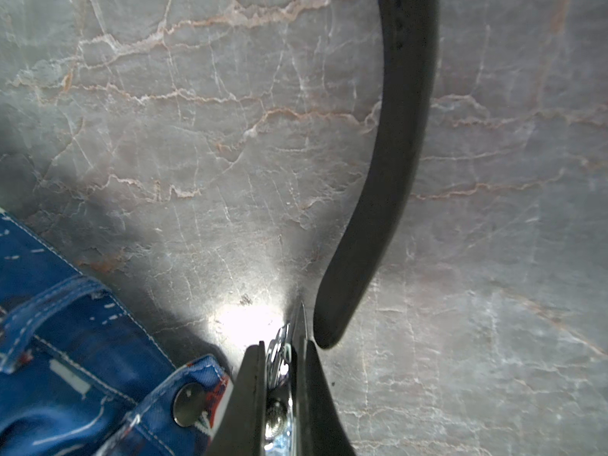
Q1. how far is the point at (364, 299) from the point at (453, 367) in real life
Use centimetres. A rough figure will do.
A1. 5 cm

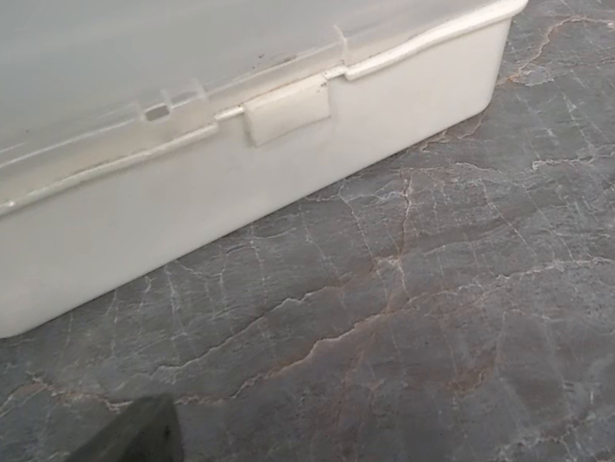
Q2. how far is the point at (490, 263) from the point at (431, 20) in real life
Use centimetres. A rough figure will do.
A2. 11 cm

